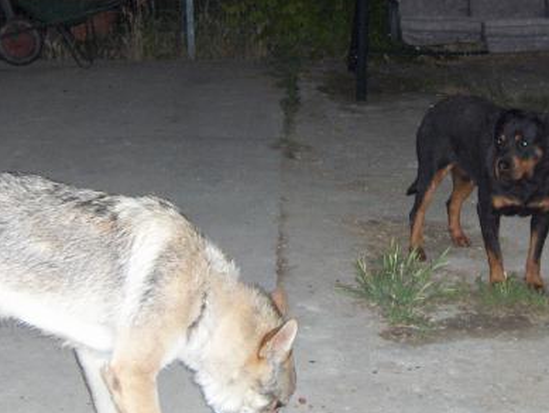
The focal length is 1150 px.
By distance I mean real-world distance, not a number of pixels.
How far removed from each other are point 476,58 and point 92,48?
4031mm

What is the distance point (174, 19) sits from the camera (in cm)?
1312

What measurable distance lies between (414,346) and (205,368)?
57.8 inches

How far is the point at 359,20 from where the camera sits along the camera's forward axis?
9.73m

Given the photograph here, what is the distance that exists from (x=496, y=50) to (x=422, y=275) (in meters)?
4.80

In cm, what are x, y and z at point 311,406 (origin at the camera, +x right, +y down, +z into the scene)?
(14, 74, 431)

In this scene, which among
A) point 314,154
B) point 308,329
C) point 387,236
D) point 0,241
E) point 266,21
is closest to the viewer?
point 0,241

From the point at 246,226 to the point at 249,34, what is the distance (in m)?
6.19

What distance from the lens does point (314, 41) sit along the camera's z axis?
12042 mm

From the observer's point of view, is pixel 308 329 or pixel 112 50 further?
pixel 112 50

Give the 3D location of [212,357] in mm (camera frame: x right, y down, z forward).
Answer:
(-190, 464, 3595)

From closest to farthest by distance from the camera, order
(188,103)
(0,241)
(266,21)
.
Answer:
(0,241) < (188,103) < (266,21)

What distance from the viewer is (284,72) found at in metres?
11.1

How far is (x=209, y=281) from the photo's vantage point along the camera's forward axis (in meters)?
3.62

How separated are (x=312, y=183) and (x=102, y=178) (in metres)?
1.31

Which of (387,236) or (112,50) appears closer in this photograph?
(387,236)

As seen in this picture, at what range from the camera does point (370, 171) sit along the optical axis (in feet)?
24.9

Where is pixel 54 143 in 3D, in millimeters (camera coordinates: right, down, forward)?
(-1549, -450, 8197)

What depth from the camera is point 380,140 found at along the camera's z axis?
8402mm

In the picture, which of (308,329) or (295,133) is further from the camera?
(295,133)

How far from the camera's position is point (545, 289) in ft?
17.7

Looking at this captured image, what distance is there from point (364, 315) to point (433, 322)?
1.02 feet

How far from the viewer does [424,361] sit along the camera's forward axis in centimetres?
469
